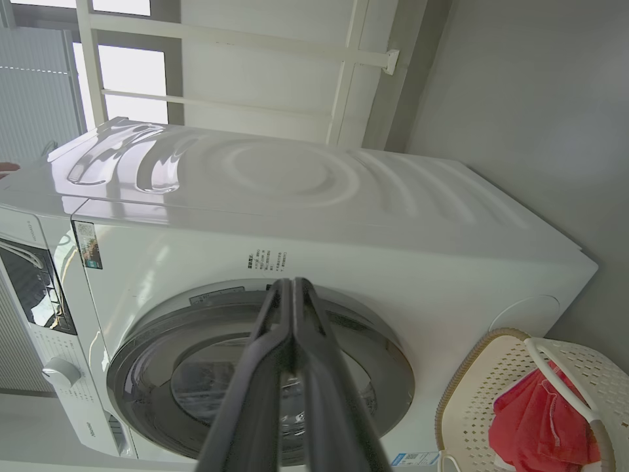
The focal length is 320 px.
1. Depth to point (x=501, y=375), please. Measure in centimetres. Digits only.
51.9
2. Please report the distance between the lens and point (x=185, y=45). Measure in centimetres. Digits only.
122.3
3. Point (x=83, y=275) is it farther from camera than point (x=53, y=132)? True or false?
False
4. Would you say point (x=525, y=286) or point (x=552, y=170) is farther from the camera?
point (x=552, y=170)
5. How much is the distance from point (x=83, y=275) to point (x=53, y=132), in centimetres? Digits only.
140.9
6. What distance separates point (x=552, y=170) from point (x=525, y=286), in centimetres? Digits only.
25.2
